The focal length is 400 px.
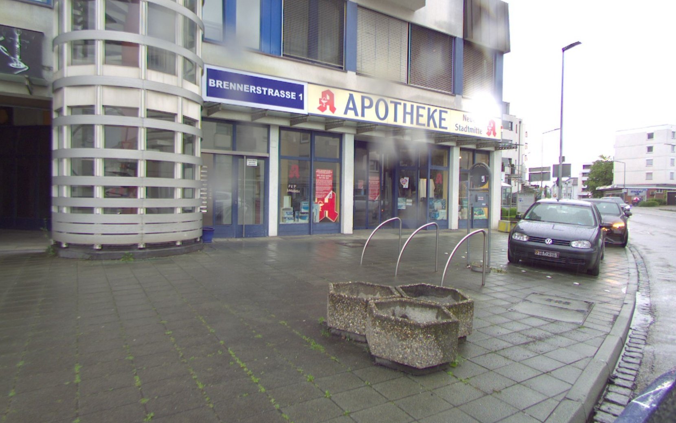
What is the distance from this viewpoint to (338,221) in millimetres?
12585

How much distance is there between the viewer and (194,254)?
310 inches

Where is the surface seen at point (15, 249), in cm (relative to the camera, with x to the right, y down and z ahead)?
(-653, 74, 792)

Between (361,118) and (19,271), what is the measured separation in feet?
30.4

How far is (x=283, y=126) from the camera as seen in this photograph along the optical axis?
11.4 metres

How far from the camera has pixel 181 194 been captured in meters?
7.89

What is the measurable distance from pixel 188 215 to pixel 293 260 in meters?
2.36

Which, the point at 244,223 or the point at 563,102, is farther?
the point at 563,102

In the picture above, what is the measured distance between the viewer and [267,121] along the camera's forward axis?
10.9 m

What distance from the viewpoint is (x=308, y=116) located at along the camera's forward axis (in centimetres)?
1053

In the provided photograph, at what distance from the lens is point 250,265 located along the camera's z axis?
7.17 meters

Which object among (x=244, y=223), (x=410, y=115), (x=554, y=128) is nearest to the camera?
(x=244, y=223)

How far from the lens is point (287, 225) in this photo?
1158 cm

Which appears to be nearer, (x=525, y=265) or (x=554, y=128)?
(x=525, y=265)

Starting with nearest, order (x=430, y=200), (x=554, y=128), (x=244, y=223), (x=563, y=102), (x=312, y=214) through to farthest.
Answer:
(x=244, y=223) < (x=312, y=214) < (x=430, y=200) < (x=563, y=102) < (x=554, y=128)

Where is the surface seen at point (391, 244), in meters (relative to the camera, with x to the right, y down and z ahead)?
(1.36, 0.82, 10.45)

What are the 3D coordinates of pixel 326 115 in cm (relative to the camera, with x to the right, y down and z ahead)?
(-35, -273, 1187)

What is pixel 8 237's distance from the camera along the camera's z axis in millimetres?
9827

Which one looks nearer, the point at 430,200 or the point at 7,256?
the point at 7,256

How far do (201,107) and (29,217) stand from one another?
24.4 feet

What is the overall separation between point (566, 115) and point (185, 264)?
18.7 metres

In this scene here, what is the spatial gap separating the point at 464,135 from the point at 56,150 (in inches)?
511

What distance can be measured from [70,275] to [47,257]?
1.66 metres
